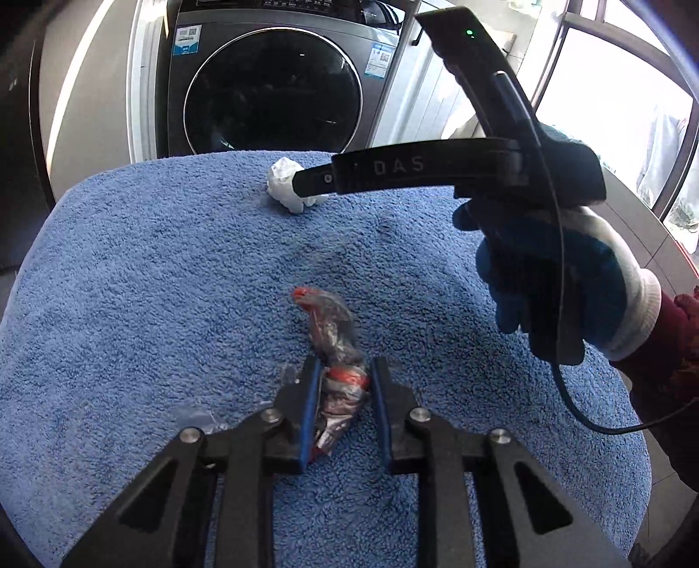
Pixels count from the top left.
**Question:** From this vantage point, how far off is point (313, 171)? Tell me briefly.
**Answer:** The camera sees point (313, 171) at a depth of 15.5 cm.

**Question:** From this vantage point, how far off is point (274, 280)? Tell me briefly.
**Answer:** The camera sees point (274, 280) at a depth of 15.8 cm.

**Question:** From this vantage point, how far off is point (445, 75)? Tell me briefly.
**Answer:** The camera sees point (445, 75) at a depth of 61.0 cm.

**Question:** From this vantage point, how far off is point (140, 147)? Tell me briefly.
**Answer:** The camera sees point (140, 147) at a depth of 48.6 cm.

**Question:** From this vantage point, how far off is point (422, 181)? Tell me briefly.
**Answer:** The camera sees point (422, 181) at a depth of 10.2 cm.

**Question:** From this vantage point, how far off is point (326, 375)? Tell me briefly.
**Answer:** The camera sees point (326, 375) at a depth of 11.3 cm.

